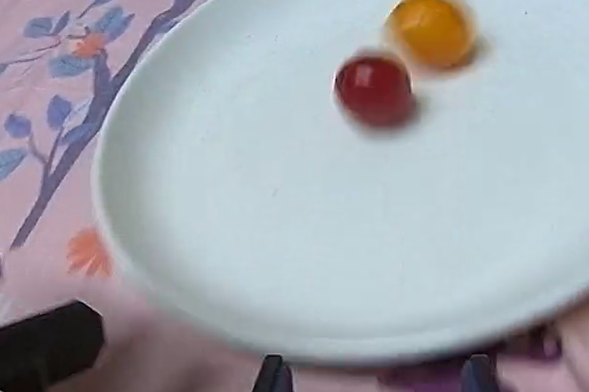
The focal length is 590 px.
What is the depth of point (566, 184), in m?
0.211
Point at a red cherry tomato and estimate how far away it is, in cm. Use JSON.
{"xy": [372, 85], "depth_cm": 23.0}
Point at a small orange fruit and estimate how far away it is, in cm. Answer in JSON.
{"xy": [430, 25], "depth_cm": 24.5}
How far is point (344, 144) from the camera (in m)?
0.248
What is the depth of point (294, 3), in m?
0.311
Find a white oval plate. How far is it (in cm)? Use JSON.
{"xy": [308, 235], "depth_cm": 22.1}
